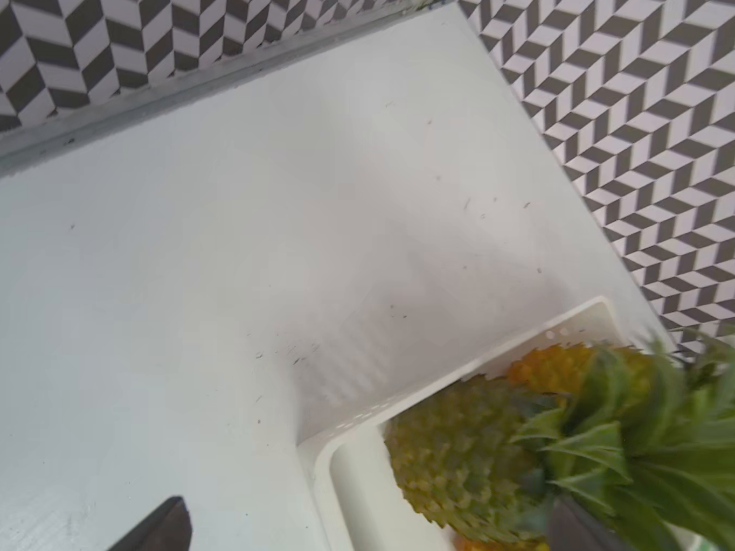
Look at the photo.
**teleop check: sideways distance from claw to the greener pineapple near 464,464? A rough figure will do.**
Maybe 7 centimetres right.

**How much does the wrist need to advance for the fingertips to be even with the greener pineapple near 464,464? A rough figure will do.**
I'd say 9 centimetres.

